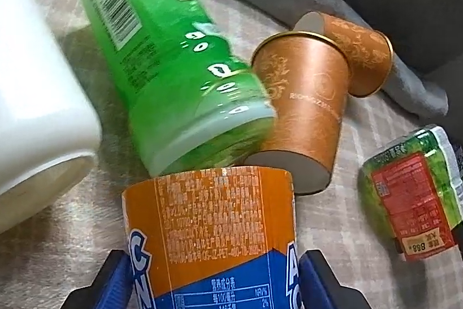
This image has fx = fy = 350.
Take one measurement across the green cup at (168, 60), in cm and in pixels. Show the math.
Real size ~ 5.4 cm
Opposite edges: (114, 81), (226, 40)
Size in pixels = sqrt((226 - 114)**2 + (81 - 40)**2) = 119 px
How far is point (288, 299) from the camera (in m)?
0.097
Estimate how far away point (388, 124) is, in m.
0.378
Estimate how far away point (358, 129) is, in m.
0.322
